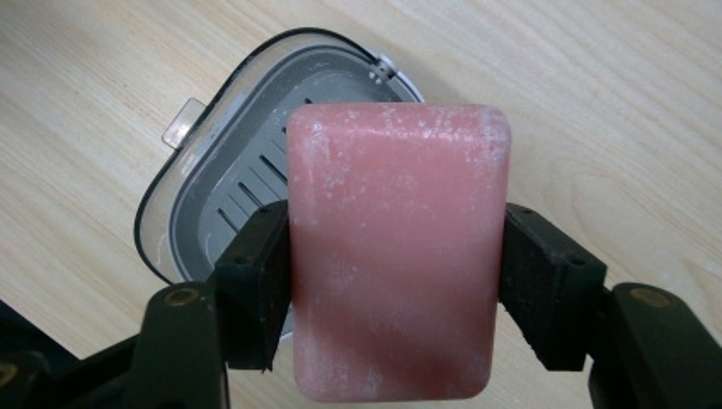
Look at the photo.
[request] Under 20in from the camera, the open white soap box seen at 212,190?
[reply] Yes.
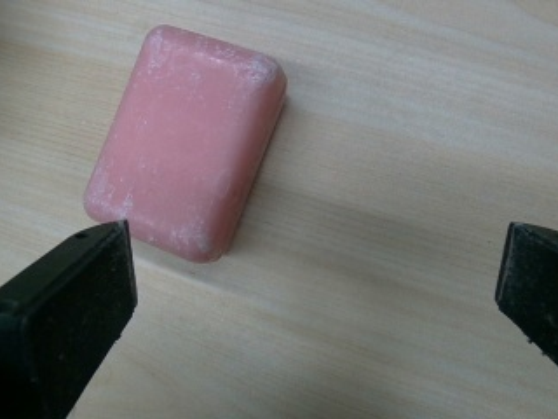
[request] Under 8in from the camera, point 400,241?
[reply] Yes.
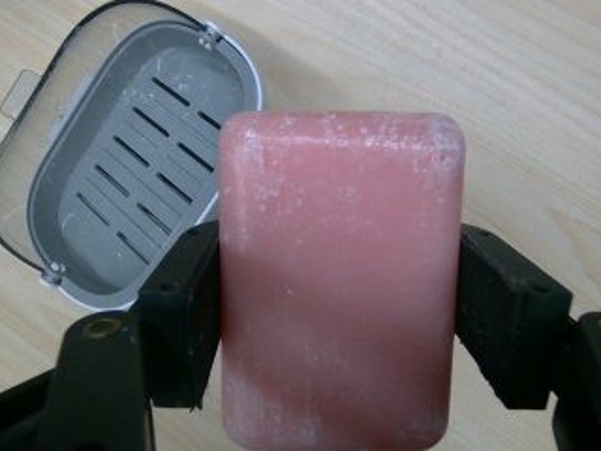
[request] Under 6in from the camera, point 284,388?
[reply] Yes.
